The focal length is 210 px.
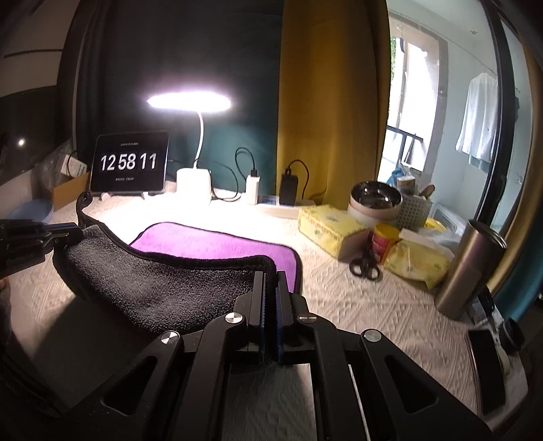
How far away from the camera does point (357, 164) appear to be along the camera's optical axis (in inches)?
17.91

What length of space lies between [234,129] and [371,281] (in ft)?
1.459

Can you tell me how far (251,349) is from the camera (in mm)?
64

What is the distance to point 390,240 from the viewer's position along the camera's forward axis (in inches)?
12.88

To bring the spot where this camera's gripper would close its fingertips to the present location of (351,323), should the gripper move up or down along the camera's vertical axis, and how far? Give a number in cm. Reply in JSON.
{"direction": "down", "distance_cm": 9.6}

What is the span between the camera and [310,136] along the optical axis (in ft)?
1.516

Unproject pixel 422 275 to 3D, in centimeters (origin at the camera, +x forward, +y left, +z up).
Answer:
(26.4, -24.9, -8.9)

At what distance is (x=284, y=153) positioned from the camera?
505 mm

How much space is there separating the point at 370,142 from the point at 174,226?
0.474m

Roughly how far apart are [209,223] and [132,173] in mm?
294

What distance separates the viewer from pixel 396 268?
1.018ft

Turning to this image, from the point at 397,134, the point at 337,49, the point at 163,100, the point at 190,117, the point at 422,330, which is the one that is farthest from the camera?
the point at 397,134

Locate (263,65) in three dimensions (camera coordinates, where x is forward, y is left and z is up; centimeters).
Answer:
(38.5, 1.5, 36.1)

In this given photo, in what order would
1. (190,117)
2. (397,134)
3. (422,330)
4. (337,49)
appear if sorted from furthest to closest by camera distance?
1. (397,134)
2. (190,117)
3. (337,49)
4. (422,330)

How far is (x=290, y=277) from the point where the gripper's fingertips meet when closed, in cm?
18.2

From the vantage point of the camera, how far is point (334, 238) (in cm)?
34.8

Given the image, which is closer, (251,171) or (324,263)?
(324,263)

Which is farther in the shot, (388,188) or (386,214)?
(388,188)

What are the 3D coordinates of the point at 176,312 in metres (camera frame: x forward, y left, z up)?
(0.112, 0.058, -0.056)

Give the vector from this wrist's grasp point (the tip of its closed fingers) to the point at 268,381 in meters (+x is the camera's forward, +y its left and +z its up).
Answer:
(0.033, 0.002, -0.121)

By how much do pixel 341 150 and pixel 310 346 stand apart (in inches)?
17.83

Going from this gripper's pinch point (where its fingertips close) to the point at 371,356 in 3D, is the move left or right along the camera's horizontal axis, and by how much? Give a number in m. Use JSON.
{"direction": "right", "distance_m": 0.032}

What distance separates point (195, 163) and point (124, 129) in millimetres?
299

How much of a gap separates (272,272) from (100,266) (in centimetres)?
14.4

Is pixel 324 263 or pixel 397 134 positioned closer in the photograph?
pixel 324 263

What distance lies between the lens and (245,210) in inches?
18.99

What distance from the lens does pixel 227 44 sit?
354mm
